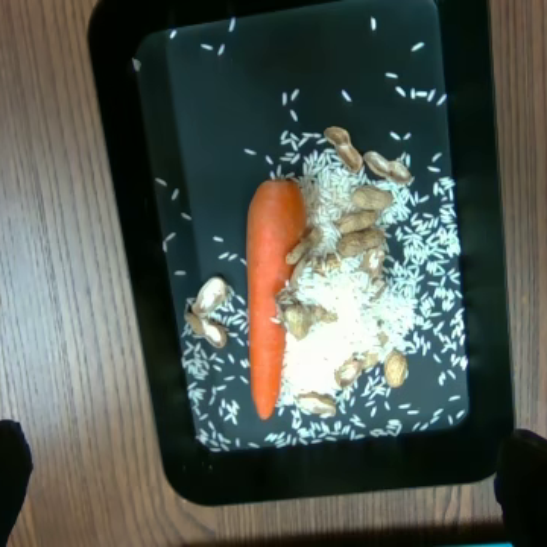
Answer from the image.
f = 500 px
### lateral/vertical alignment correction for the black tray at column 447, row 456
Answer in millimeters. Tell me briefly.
110 mm right and 155 mm down, roughly.

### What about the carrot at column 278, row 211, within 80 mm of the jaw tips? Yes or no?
No.

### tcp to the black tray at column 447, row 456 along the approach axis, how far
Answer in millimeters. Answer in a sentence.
That'd be 147 mm.

